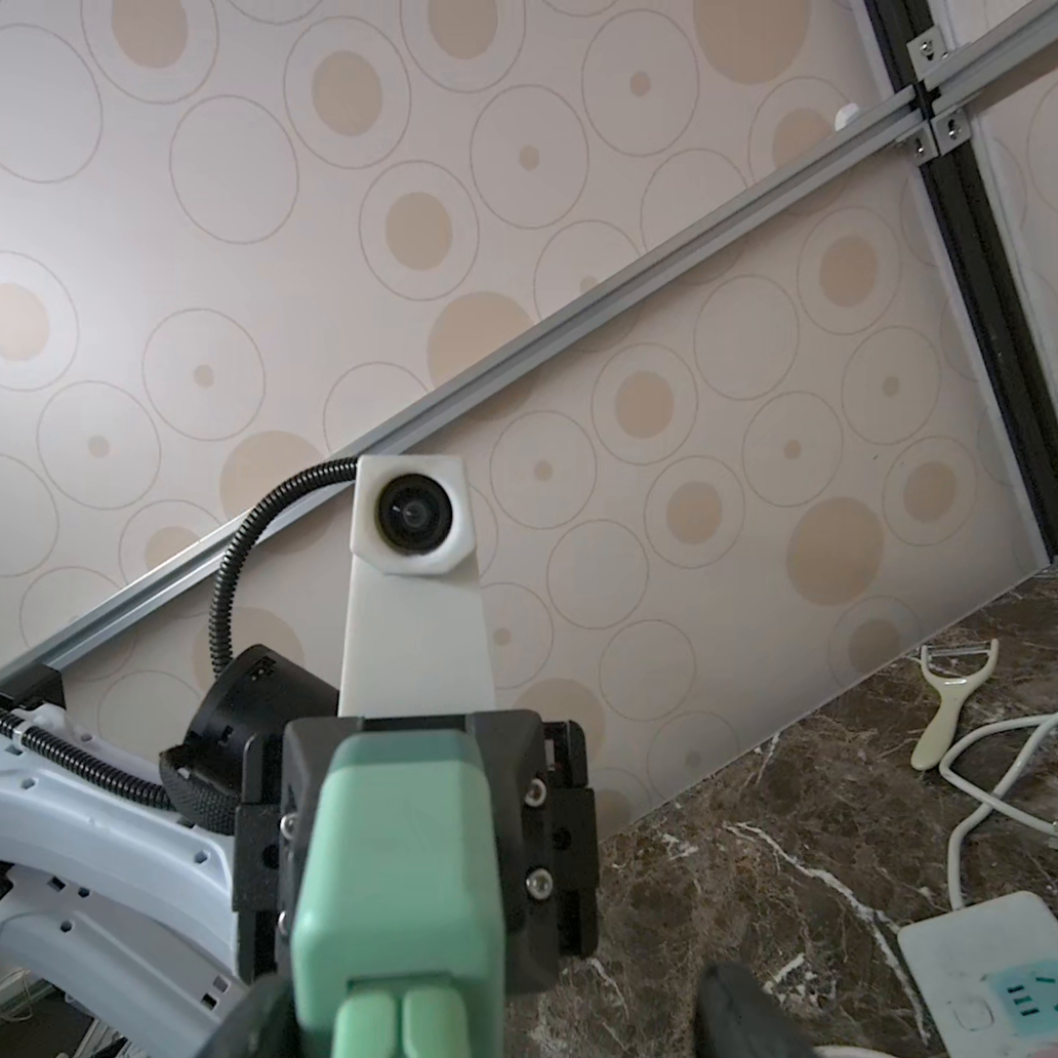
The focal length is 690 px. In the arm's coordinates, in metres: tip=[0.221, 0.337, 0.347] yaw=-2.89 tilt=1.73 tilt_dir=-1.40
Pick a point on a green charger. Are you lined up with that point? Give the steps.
Green charger: at (392, 852)
Going straight down, the gripper lands at: (495, 1003)
Error right in the picture ≈ -0.002 m
Error up in the picture ≈ 0.001 m
Picture right, in the arm's axes = (cos(yaw), sin(yaw)) = (cos(-2.89), sin(-2.89)) = (-0.969, -0.249)
Picture up, in the arm's axes = (-sin(yaw), cos(yaw)) = (0.249, -0.969)
Move = error right × picture right + error up × picture up = -0.002 × (-0.969, -0.249) + 0.001 × (0.249, -0.969) = (0.002, 0.000) m
Goal = tip + move = (0.221, 0.337) + (0.002, 0.000) = (0.223, 0.337) m
Length of the move = √(0.002² + 0.000²) = 0.002 m
Lined up (within 0.02 m)? 0.002 < 0.02, so yes
